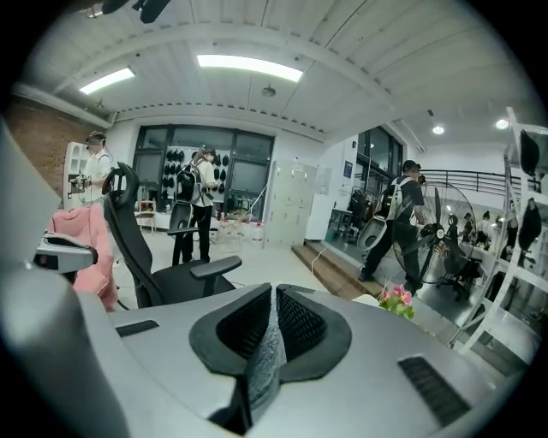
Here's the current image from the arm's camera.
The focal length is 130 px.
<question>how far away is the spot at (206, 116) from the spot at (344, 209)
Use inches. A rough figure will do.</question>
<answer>164</answer>
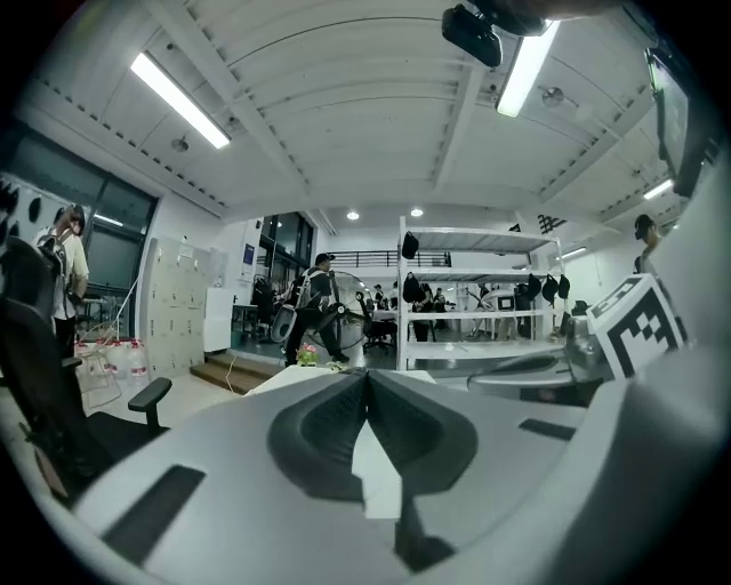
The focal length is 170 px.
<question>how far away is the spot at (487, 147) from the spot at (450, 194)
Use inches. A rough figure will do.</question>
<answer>33</answer>
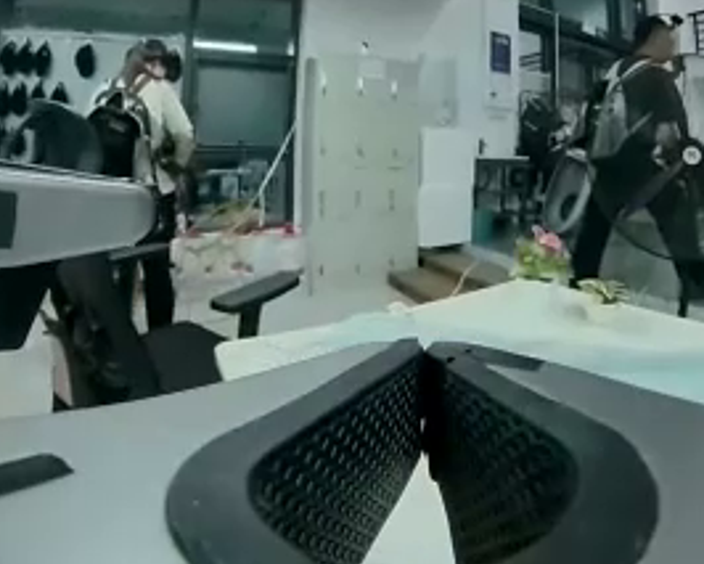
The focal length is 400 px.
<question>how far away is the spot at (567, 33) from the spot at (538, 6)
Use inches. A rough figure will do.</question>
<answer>25</answer>
